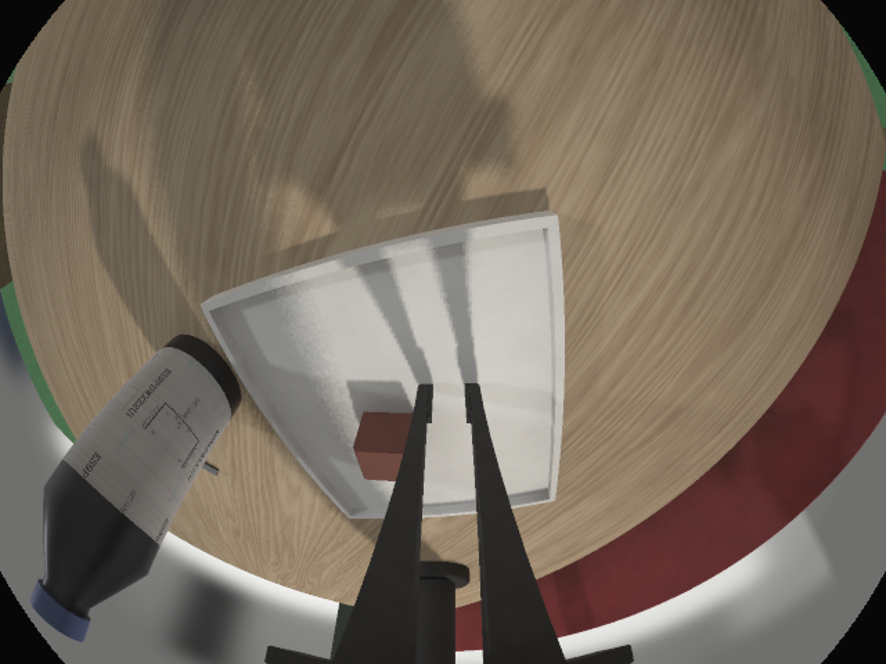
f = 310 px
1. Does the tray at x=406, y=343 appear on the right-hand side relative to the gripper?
Nope.
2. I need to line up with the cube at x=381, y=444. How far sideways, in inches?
Left: 1.3 inches.
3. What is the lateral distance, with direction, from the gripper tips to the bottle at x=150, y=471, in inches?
Left: 5.2 inches.
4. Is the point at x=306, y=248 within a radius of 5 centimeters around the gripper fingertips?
Nope.
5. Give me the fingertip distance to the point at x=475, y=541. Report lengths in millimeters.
218 millimeters.
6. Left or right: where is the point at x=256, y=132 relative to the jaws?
Left.
